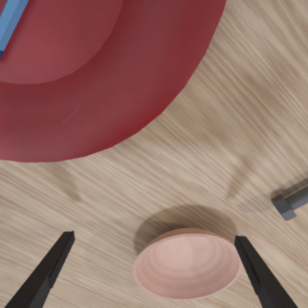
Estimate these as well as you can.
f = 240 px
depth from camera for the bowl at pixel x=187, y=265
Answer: 211 millimeters
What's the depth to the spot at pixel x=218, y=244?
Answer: 192 millimeters
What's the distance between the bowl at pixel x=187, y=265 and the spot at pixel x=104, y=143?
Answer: 143 millimeters
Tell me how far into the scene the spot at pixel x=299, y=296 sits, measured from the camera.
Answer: 251 millimeters
